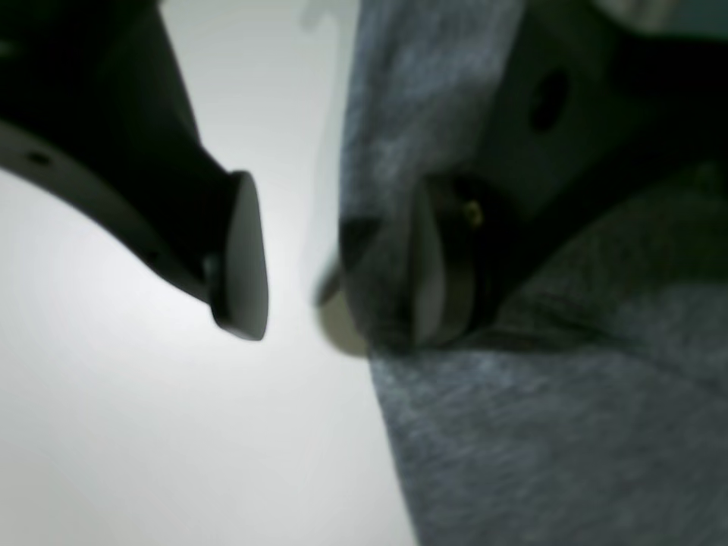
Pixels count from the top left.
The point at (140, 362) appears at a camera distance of 5.5 inches.
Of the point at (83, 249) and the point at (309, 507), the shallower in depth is the point at (309, 507).
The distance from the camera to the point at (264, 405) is 5.1 inches.
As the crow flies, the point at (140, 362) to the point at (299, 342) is 2.4 inches.
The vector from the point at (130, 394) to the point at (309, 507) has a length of 2.9 inches.
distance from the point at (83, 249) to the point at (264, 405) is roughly 3.7 inches
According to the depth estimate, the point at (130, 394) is 5.5 inches from the camera.
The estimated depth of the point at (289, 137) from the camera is 5.4 inches.
